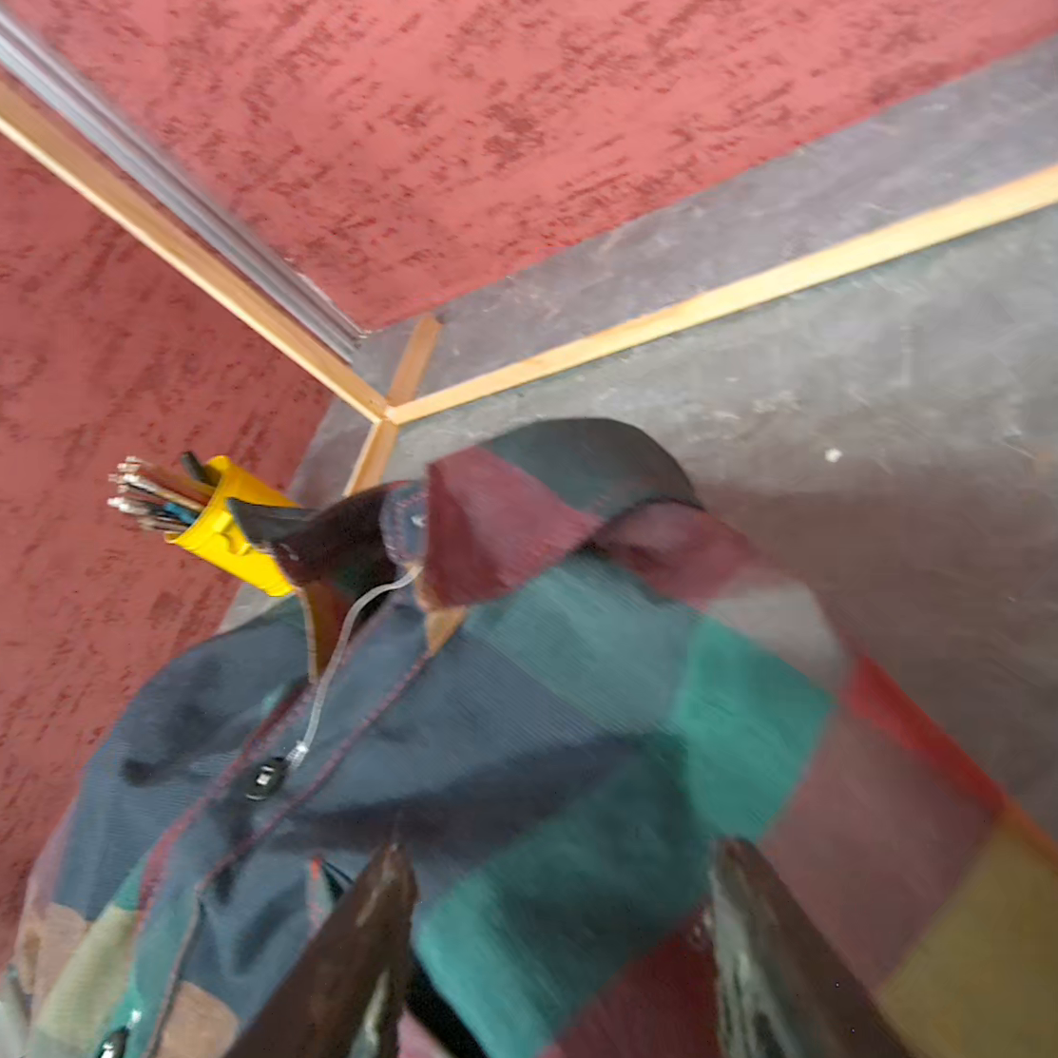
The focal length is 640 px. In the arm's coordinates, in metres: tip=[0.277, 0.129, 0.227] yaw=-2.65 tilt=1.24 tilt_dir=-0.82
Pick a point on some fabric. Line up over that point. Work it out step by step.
Fabric: at (543, 700)
Where the gripper would land: (921, 1006)
Error right in the image: about -0.049 m
Error up in the image: about 0.063 m
Image right, in the arm's axes = (cos(yaw), sin(yaw)) = (cos(-2.65), sin(-2.65)) = (-0.882, -0.472)
Image up, in the arm's axes = (-sin(yaw), cos(yaw)) = (0.472, -0.882)
Move = error right * image right + error up * image up = -0.049 * (-0.882, -0.472) + 0.063 * (0.472, -0.882) = (0.073, -0.032) m
Goal = tip + move = (0.277, 0.129) + (0.073, -0.032) = (0.350, 0.097) m
Length of the move = sqrt(0.073^2 + (-0.032)^2) = 0.080 m
Lined up before moving (within 0.02 m)? 0.080 >= 0.02, so no
